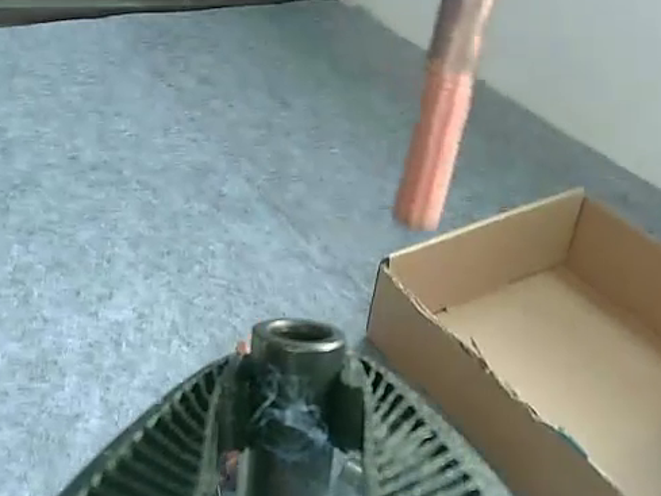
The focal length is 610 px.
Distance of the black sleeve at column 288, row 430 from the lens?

~11.3cm

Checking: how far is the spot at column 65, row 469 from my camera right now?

~23.9cm

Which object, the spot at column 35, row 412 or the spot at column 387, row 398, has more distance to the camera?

the spot at column 35, row 412

